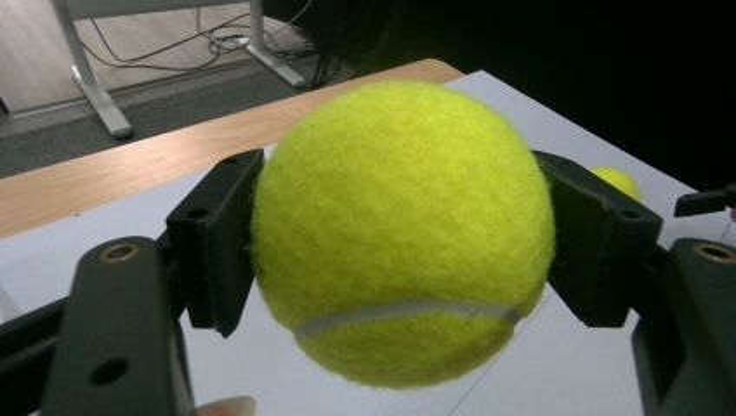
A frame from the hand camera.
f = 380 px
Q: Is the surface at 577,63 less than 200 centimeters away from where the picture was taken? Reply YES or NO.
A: YES
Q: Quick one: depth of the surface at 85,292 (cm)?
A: 6.0 centimeters, roughly.
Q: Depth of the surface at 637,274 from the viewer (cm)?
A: I'd say 7.5 centimeters.
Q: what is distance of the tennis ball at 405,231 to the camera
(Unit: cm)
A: 5.2 centimeters, roughly.
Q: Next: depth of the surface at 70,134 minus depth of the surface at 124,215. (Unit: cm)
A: Looks like 105.3 centimeters.
